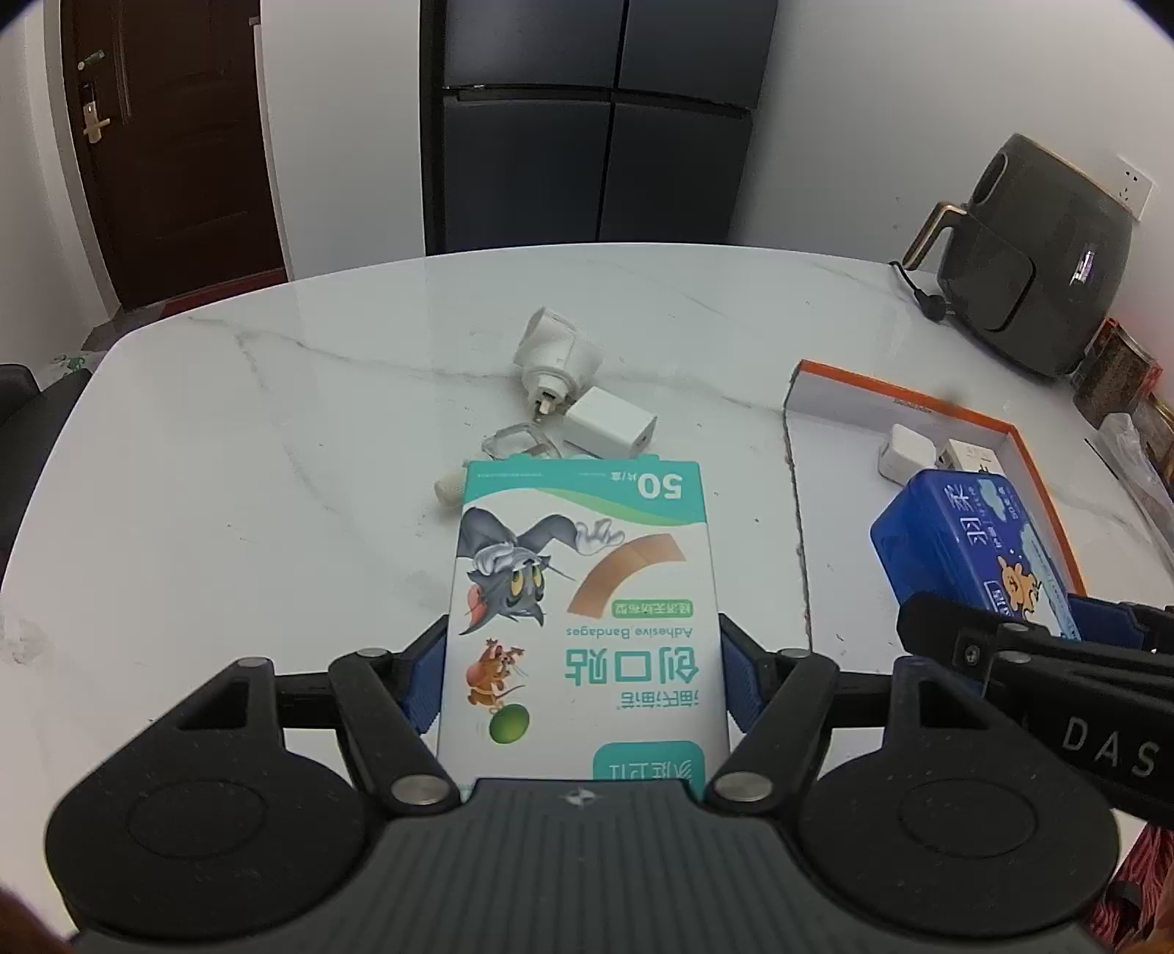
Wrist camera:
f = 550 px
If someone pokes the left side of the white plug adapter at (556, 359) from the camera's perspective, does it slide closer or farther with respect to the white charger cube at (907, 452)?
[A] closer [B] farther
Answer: [A] closer
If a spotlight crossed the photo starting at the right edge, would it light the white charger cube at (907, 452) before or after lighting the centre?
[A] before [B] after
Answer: [A] before
